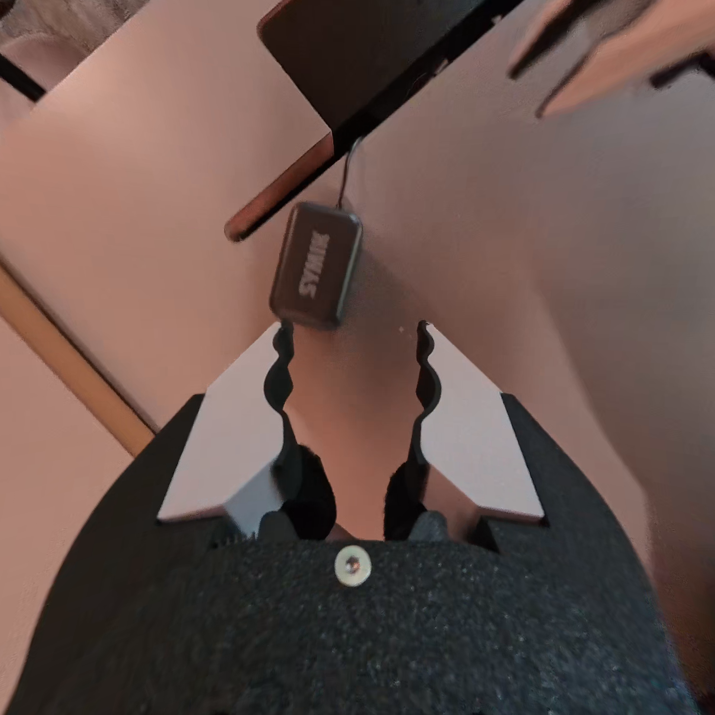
Question: Estimate the distance between the camera and point x=514, y=177. Use a full sentence.
Answer: The depth of point x=514, y=177 is 242 millimeters.

Question: Estimate the true distance between point x=485, y=101 and point x=320, y=254. Use a full sentence.
Answer: Measured in 3D, the distance from point x=485, y=101 to point x=320, y=254 is 193 millimeters.

Question: I need to know if point x=470, y=15 is closer than 93 millimeters to the camera.
Answer: no

